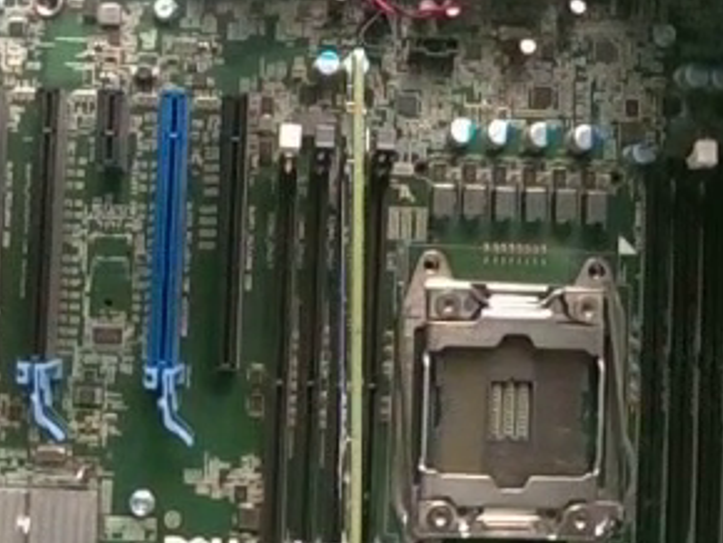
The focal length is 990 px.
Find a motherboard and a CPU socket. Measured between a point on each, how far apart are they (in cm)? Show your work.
Motherboard: pixel (238, 272), depth ≈ 32.4 cm
CPU socket: pixel (514, 447), depth ≈ 32.5 cm
Difference in the image plane ≈ 10.8 cm
Depth difference = 32.5 - 32.4 = 0.1 cm
Total distance = sqrt(difference in the image plane^2 + depth difference^2) = sqrt(10.8^2 + 0.1^2) = 10.8 cm
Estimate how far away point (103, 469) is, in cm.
32.4
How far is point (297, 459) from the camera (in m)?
0.323
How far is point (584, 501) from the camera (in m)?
0.324
